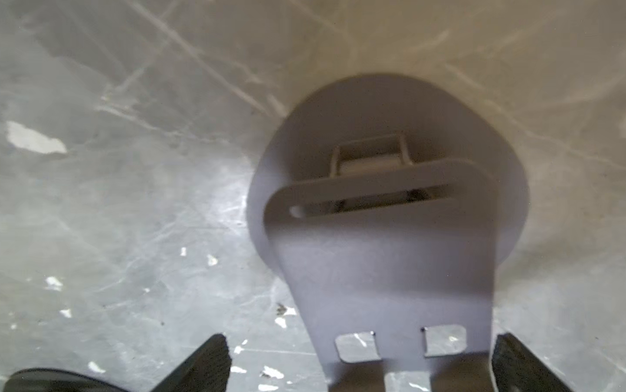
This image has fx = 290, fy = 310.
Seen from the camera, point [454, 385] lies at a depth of 0.09 meters.
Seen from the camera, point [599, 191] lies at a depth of 0.07 meters.
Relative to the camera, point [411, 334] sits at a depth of 0.08 meters.
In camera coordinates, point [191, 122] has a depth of 0.08 meters.
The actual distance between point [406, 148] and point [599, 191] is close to 0.06 meters.
